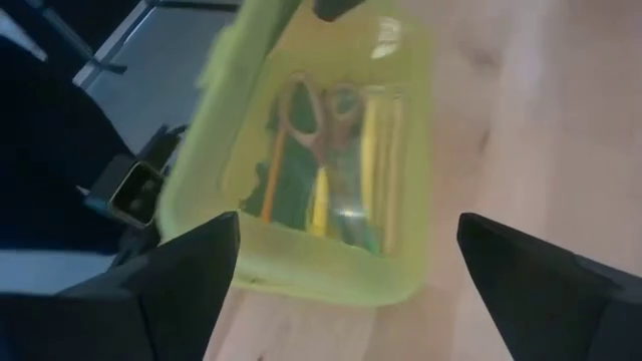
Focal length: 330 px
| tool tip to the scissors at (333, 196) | 5in |
